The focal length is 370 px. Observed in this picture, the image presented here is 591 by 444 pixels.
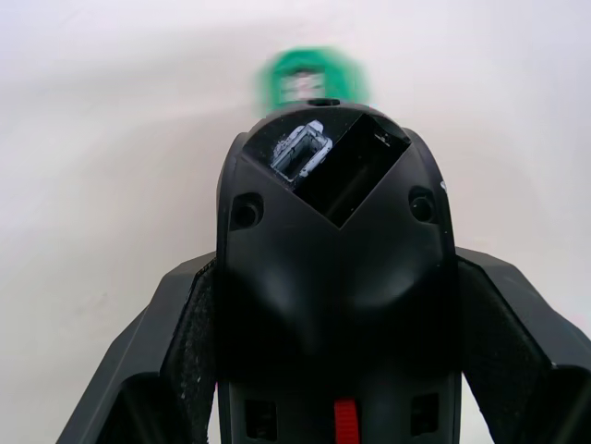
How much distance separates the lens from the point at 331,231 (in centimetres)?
7.8

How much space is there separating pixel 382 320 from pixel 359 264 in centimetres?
1.2

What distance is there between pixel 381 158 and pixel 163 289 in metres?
0.06

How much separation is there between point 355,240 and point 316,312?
17 millimetres

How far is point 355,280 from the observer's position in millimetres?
75

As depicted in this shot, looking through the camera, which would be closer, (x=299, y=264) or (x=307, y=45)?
(x=299, y=264)

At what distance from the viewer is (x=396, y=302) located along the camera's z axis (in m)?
0.08

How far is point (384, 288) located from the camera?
0.08m

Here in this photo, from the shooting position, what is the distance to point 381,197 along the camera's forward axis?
0.266ft

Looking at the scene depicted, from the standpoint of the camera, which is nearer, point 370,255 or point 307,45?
point 370,255

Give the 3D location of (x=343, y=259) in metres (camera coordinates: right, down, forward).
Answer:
(0.010, 0.007, 0.076)

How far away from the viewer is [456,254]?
0.08 meters

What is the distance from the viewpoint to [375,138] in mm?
87

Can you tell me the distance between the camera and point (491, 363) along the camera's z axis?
6.7 cm

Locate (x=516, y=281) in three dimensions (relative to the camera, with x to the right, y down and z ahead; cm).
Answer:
(4.1, 1.0, 6.8)

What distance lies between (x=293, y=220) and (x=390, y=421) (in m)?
0.05

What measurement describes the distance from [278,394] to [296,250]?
0.097 feet

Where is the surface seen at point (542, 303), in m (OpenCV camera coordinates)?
(0.042, 0.013, 0.063)

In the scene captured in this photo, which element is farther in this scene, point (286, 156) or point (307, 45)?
point (307, 45)

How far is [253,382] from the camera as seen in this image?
0.08m
